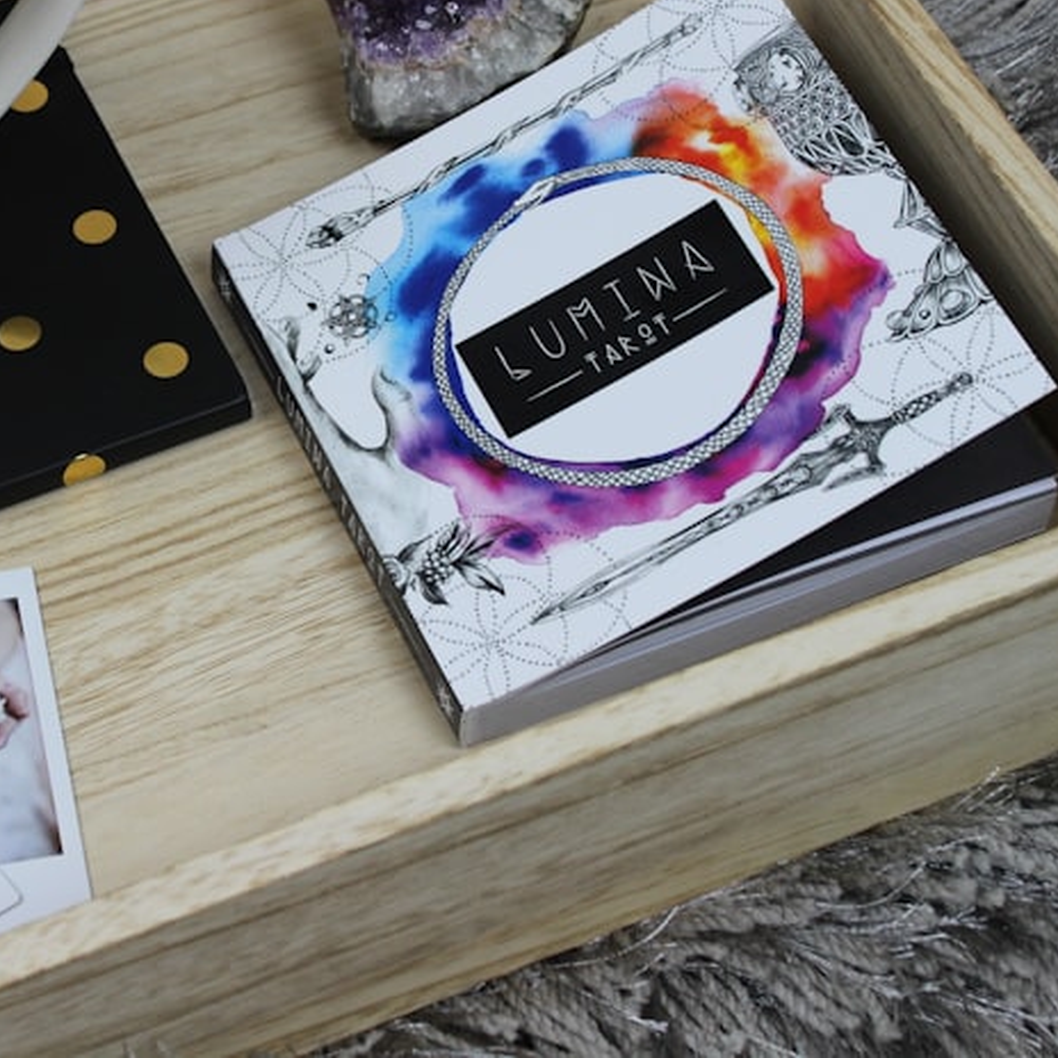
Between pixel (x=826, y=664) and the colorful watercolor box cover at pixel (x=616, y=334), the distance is 9.5 centimeters.
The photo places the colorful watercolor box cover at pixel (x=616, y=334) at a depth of 85.0 centimeters.
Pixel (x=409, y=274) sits 87.3 centimeters from the camera.
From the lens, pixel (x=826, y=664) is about 78.7 centimeters away.
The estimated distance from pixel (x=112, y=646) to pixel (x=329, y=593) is 4.6 centimeters.
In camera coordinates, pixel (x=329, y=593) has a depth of 85.5 centimeters.
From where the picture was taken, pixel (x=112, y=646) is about 85.0 centimeters away.
